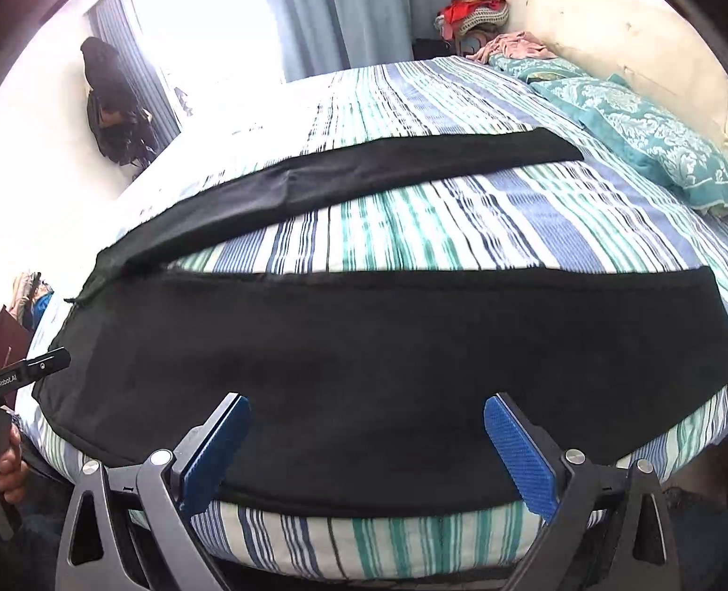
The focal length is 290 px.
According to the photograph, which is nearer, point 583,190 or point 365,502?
point 365,502

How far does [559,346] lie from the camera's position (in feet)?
0.51

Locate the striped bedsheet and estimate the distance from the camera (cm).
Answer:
[408,225], 26.1 cm

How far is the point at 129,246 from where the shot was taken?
35.8cm

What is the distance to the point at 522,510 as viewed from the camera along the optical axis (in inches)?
4.27

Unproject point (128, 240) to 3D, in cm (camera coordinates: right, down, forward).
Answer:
(-41.8, -10.7, 38.3)

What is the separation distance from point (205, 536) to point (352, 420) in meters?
0.14

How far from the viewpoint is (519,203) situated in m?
0.27

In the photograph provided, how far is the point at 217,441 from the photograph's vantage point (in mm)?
73

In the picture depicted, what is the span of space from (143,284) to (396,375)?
0.997 ft

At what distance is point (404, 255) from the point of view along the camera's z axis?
23.4 centimetres

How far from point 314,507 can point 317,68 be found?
101.06 inches

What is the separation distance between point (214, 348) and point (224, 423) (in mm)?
134

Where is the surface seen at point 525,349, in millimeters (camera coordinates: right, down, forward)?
(102, 33, 160)

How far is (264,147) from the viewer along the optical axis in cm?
52.4

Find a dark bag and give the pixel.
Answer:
[112, 103]

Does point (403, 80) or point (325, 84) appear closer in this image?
point (403, 80)

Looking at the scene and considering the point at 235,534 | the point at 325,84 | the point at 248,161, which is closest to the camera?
the point at 235,534

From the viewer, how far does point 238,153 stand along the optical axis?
21.17 inches
